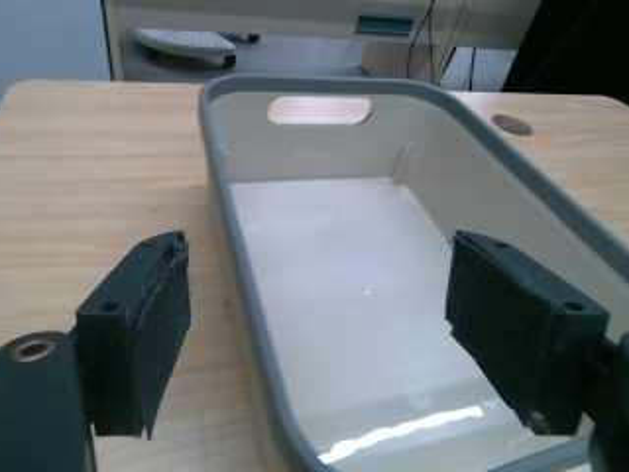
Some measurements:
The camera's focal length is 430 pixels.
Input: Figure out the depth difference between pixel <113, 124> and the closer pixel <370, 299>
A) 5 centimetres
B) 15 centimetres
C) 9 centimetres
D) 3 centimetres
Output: C
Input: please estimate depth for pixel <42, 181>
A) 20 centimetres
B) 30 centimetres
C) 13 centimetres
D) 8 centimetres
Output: B
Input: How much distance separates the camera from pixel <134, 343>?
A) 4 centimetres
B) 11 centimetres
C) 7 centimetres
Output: C
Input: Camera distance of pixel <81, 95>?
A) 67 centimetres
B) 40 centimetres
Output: B
